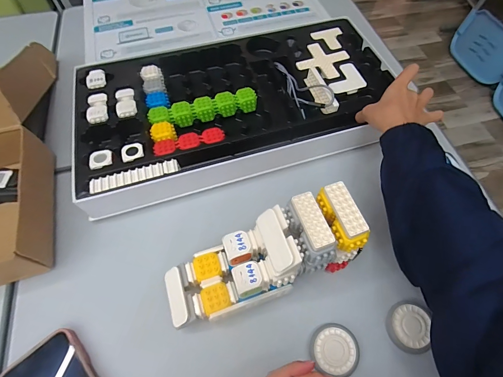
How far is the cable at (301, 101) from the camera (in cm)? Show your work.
Edges: (277, 62), (305, 118)
Real size ~ 11.4 cm
Size in the image = sqrt((305 - 277)**2 + (118 - 62)**2) = 63 px
Focal length ~ 300 px
Distance from the camera = focal length * real size / size in the image = 300 * 11.4 / 63 = 54.3 cm
